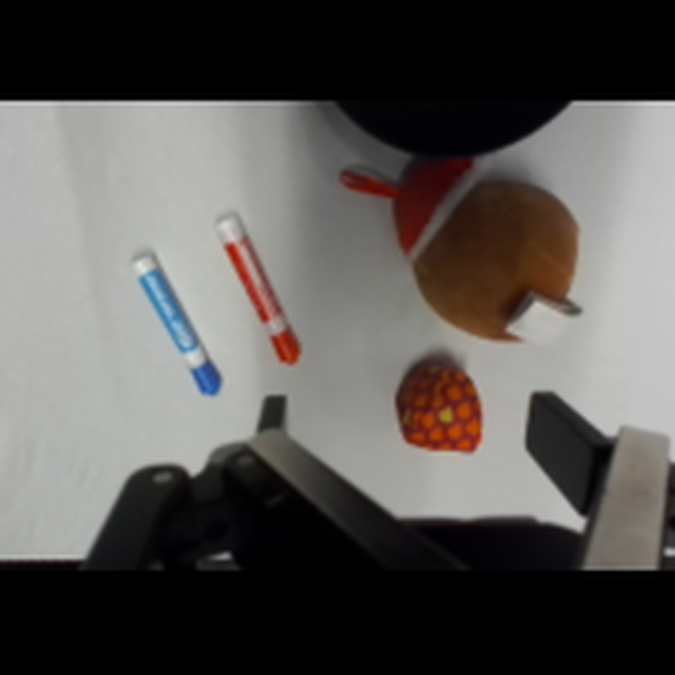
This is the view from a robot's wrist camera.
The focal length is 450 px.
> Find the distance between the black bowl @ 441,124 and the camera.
~292 mm
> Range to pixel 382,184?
~321 mm
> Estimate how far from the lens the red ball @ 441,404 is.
~335 mm
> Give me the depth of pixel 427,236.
~292 mm
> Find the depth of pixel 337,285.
~352 mm
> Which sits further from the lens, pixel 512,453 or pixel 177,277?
pixel 512,453
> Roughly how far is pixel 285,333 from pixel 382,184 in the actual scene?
~132 mm
